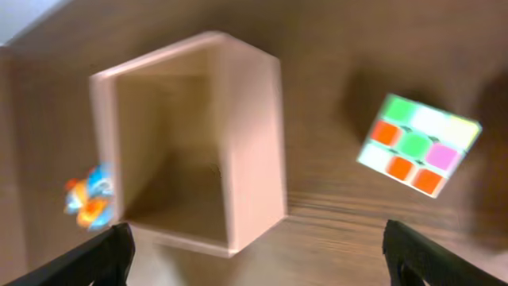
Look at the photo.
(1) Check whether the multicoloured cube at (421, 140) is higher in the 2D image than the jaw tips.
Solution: yes
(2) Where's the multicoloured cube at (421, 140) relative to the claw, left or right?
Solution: right
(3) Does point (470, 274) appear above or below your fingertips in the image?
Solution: below
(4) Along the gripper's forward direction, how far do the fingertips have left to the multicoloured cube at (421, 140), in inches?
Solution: 3.8
